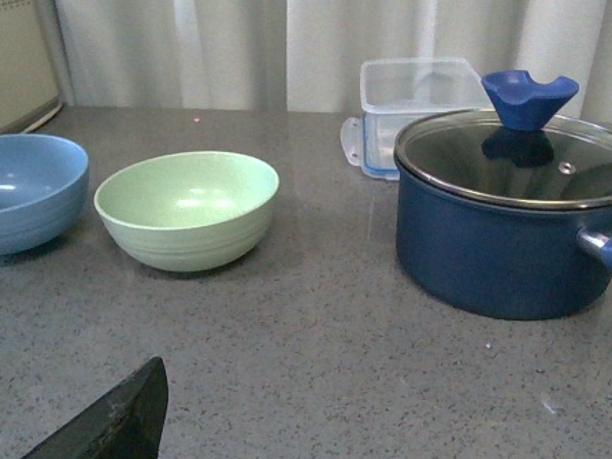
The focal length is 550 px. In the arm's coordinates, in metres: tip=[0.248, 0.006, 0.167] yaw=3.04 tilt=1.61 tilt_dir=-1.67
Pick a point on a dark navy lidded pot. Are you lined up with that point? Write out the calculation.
Dark navy lidded pot: at (523, 224)
Where the gripper would land, going straight down: below the picture
Error right in the picture ≈ 0.097 m
Error up in the picture ≈ 0.212 m
Picture right, in the arm's axes = (cos(yaw), sin(yaw)) = (cos(3.04), sin(3.04)) = (-0.995, 0.101)
Picture up, in the arm's axes = (-sin(yaw), cos(yaw)) = (-0.101, -0.995)
Move = error right × picture right + error up × picture up = 0.097 × (-0.995, 0.101) + 0.212 × (-0.101, -0.995) = (-0.118, -0.201) m
Target = tip + move = (0.248, 0.006) + (-0.118, -0.201) = (0.130, -0.195) m
Length of the move = √((-0.118)² + (-0.201)²) = 0.233 m
Lined up (within 0.02 m)? 0.233 ≥ 0.02, so no
